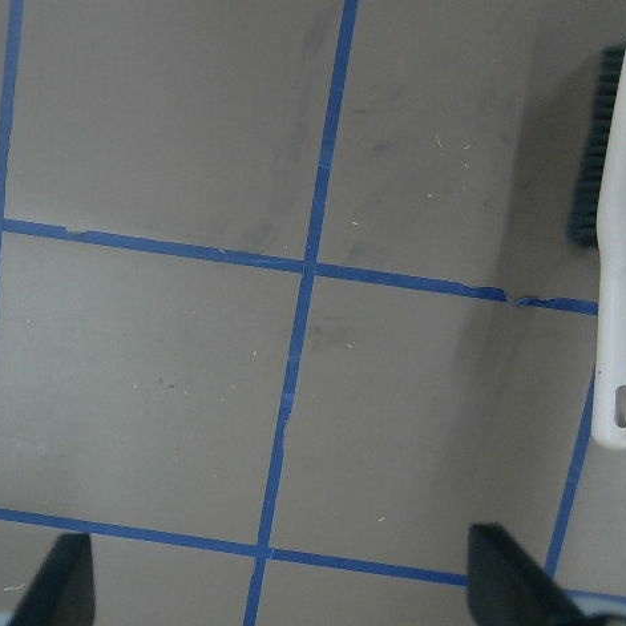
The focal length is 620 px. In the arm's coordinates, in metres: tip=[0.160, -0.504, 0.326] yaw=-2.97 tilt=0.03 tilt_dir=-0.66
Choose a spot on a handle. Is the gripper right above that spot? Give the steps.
Handle: at (616, 382)
Going straight down, the gripper lands at: (256, 358)
Gap right in the picture ≈ 0.233 m
Gap up in the picture ≈ -0.009 m
Picture right, in the arm's axes = (cos(yaw), sin(yaw)) = (cos(-2.97), sin(-2.97)) = (-0.985, -0.171)
Picture up, in the arm's axes = (-sin(yaw), cos(yaw)) = (0.171, -0.985)
Move = gap right · picture right + gap up · picture up = 0.233 · (-0.985, -0.171) + (-0.009) · (0.171, -0.985) = (-0.231, -0.031) m
Goal = tip + move = (0.160, -0.504) + (-0.231, -0.031) = (-0.071, -0.535) m
Distance to move = √((-0.231)² + (-0.031)²) = 0.233 m
Lined up (within 0.02 m)? 0.233 ≥ 0.02, so no
